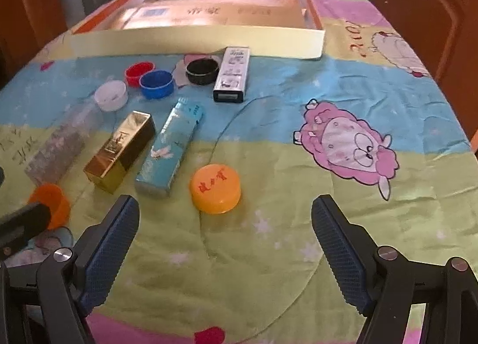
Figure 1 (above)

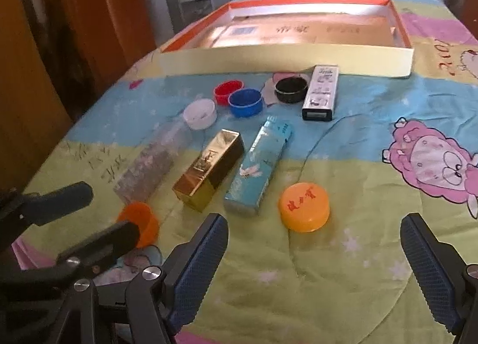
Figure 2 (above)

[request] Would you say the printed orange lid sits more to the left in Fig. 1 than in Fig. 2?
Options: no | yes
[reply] yes
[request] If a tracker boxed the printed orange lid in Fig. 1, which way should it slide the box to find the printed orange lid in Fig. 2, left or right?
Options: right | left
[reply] right
